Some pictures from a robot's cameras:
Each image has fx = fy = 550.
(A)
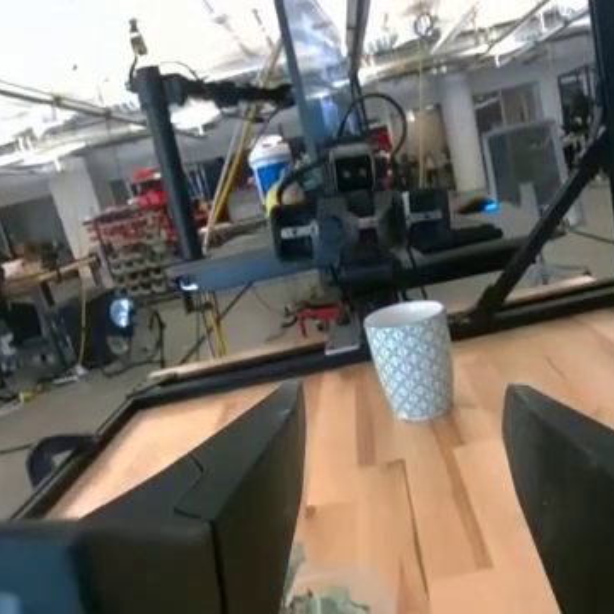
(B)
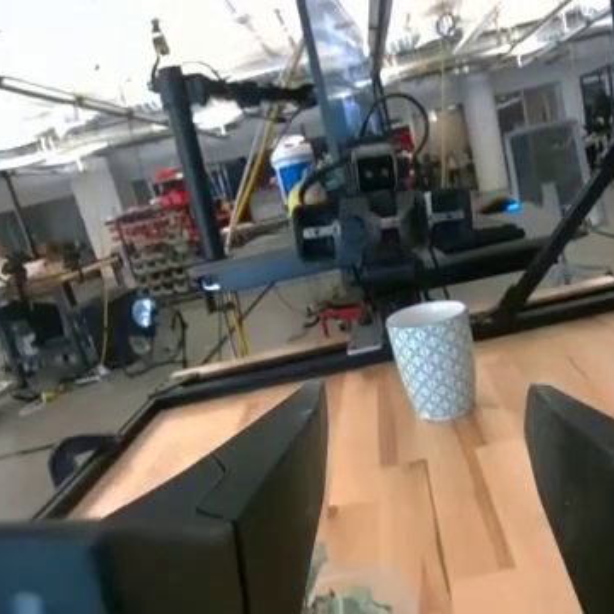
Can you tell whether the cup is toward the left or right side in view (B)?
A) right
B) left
A
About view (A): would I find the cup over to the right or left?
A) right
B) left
A
